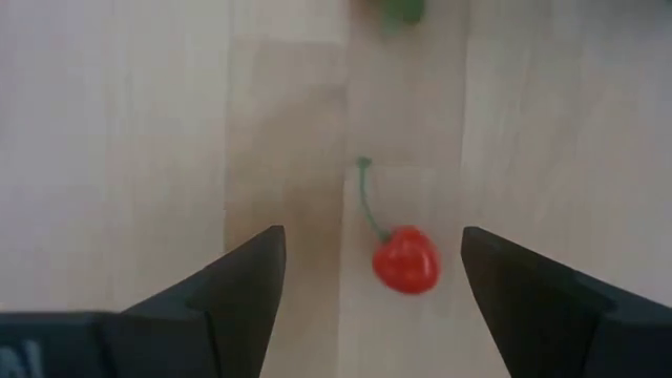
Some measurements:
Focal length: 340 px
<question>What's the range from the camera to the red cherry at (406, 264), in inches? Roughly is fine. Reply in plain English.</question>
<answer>The red cherry at (406, 264) has a depth from the camera of 5 in.</answer>
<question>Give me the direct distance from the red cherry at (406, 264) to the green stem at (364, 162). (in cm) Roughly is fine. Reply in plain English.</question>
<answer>The red cherry at (406, 264) and the green stem at (364, 162) are 4 cm apart.</answer>
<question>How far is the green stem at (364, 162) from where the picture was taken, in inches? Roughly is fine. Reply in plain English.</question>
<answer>The range from the camera to the green stem at (364, 162) is 6 in.</answer>
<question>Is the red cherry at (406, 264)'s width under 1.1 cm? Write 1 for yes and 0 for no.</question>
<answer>0</answer>
